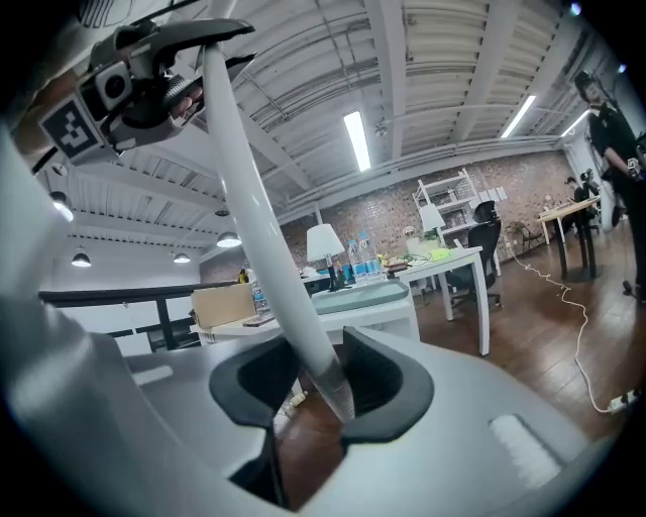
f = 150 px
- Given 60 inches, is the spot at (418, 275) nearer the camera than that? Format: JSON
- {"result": true}
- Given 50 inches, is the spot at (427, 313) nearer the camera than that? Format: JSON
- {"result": false}
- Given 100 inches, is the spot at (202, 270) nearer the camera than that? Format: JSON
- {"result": false}
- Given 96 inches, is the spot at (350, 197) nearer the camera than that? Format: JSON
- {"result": false}
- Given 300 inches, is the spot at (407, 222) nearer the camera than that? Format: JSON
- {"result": true}
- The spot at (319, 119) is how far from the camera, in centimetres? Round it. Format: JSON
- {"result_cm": 180}
